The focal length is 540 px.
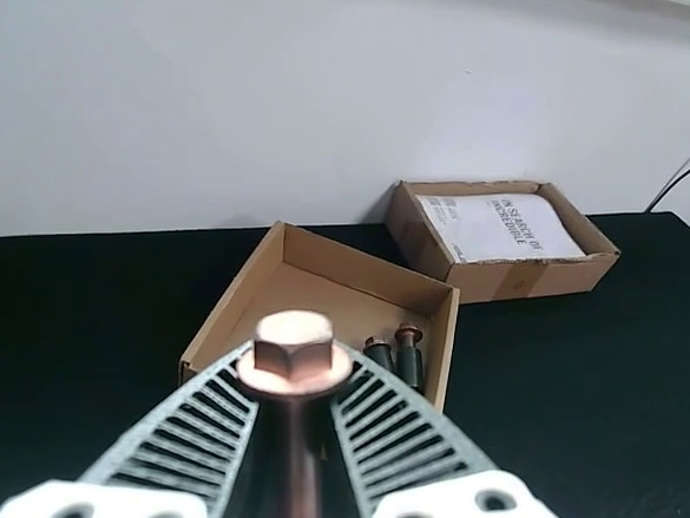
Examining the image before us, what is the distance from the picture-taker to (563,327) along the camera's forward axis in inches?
18.99

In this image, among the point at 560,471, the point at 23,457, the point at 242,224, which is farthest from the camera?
the point at 242,224

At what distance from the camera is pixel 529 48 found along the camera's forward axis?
1.463 ft

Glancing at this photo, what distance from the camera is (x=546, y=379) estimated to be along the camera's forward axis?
1.407 feet

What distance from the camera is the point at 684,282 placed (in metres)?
0.597

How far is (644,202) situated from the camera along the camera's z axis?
2.235 feet

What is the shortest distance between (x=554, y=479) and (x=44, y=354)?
339 mm

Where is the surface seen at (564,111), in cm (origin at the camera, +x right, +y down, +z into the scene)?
(21.2, -14.2, 51.6)

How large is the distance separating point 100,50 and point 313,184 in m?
0.195

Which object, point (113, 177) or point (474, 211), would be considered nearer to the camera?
point (113, 177)

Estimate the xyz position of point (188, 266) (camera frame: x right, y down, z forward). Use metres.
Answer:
(-0.123, 0.006, 0.421)

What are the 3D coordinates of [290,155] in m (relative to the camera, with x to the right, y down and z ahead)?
(-0.044, -0.085, 0.437)

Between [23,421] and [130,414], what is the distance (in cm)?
5.5

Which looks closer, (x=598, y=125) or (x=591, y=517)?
(x=591, y=517)

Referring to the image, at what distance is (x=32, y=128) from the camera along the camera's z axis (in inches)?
13.78

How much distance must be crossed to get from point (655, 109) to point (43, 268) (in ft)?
1.939

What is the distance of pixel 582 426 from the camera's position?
401mm

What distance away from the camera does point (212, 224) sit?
0.457m

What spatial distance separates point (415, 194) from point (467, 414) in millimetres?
221

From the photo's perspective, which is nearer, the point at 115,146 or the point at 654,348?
the point at 115,146

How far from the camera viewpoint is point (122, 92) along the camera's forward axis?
1.160ft

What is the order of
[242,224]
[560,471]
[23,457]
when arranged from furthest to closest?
[242,224] → [560,471] → [23,457]

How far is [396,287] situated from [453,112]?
6.53 inches
